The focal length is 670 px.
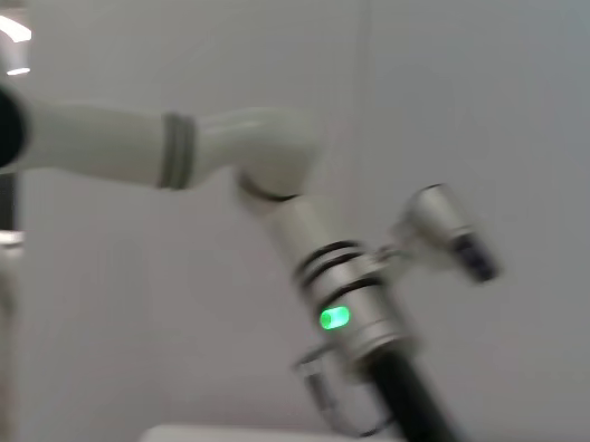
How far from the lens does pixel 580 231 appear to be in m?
0.75

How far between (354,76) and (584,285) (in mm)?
347

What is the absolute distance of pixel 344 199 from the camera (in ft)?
2.54

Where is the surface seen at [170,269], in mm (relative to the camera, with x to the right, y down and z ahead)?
(-147, 58, 803)

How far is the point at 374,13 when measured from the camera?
750 mm

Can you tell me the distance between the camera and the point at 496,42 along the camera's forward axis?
2.458 feet

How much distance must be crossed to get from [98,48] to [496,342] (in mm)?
557

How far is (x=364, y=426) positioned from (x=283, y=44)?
17.72 inches

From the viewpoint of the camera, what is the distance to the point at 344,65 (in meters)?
0.75

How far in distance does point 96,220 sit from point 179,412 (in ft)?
0.81

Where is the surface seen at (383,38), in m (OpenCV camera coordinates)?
(0.098, -0.201, 0.749)

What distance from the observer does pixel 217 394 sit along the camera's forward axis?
31.84 inches

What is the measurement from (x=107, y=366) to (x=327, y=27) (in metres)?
0.47

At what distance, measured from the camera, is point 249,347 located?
0.81m

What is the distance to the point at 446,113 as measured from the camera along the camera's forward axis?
752 millimetres

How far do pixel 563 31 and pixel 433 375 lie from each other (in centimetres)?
41.1

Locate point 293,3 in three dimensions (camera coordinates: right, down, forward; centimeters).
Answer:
(-0.2, -23.9, 75.3)

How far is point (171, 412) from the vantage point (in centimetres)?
80.9
